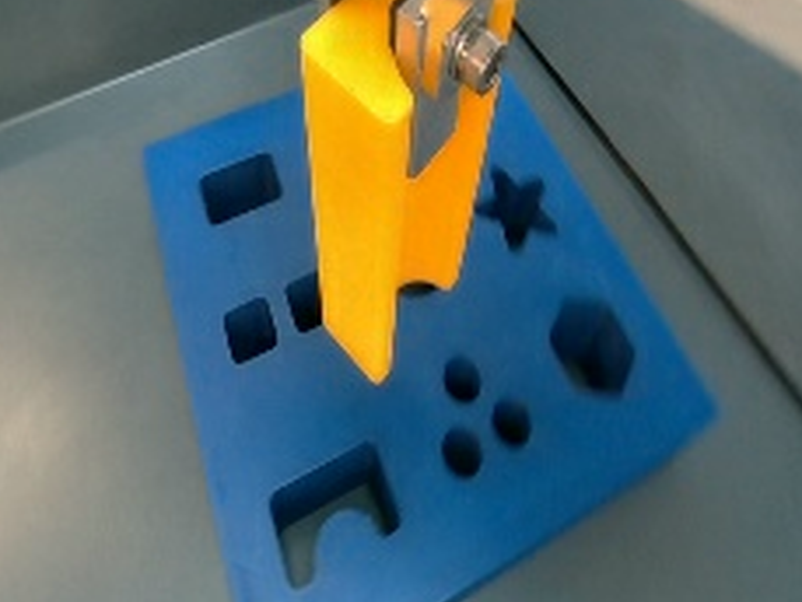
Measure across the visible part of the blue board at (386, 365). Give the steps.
True size ≈ 23.3 cm
Edge pixels: (195, 407), (653, 307)
Apparent size = sqrt((653 - 195)^2 + (407 - 307)^2) = 469 px
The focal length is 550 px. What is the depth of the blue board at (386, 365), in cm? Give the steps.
Distance from the camera = focal length * true size / apparent size = 550 * 23.3 / 469 = 27.3 cm
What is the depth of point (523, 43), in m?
0.450
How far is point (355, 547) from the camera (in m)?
0.227
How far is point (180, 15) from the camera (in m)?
0.417
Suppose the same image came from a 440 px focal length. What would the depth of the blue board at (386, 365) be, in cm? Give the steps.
Distance from the camera = focal length * true size / apparent size = 440 * 23.3 / 469 = 21.9 cm
